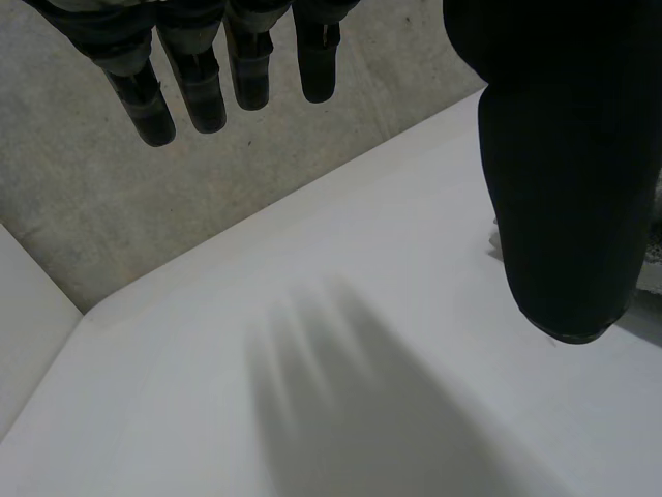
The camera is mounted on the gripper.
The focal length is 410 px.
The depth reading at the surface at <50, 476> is 29 cm.
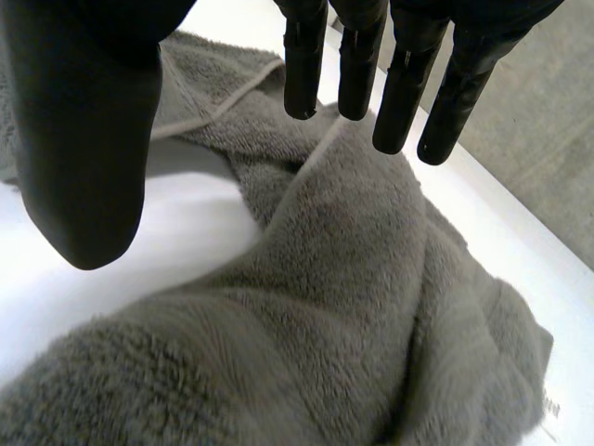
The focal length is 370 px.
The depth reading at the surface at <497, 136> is 64 cm.
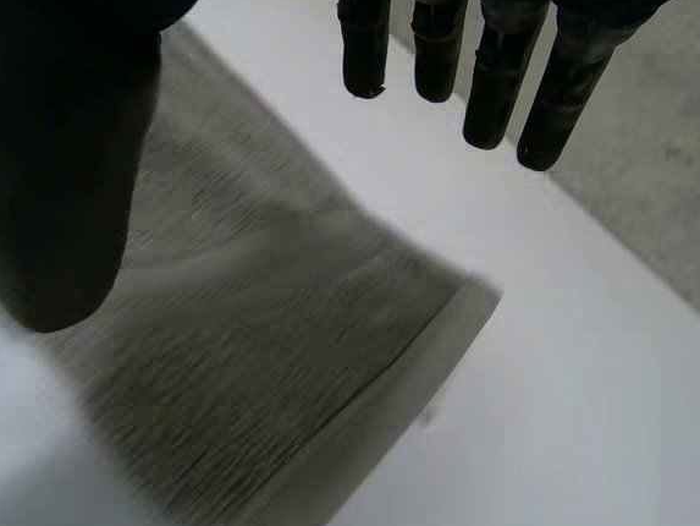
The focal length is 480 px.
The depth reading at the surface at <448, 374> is 25 cm.
